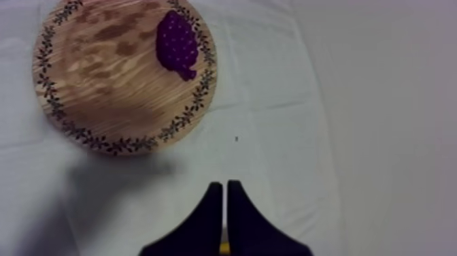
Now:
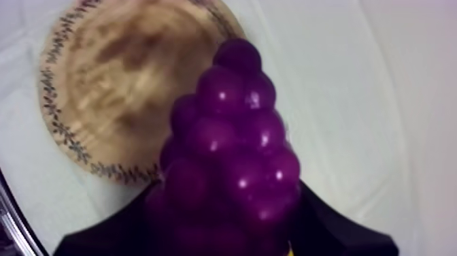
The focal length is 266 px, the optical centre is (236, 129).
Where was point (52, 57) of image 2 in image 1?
[58, 19]
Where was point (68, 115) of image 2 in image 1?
[56, 72]
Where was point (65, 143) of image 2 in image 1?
[45, 95]
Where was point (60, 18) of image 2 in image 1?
out of view
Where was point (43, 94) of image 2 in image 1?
[39, 47]
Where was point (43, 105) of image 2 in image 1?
[35, 56]
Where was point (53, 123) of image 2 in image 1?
[40, 75]
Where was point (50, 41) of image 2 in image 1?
[62, 6]
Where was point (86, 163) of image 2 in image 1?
[58, 119]
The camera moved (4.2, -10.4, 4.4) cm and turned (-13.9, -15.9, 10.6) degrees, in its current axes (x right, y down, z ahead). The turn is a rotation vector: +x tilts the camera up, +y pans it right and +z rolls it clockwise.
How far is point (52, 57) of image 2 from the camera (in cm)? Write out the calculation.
Match in image 1: (58, 19)
Lens distortion: too large to triangulate
Depth ~ 29.8 cm
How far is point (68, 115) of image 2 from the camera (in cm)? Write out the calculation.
Match in image 1: (56, 72)
Lens distortion: too large to triangulate
Depth ~ 30.9 cm
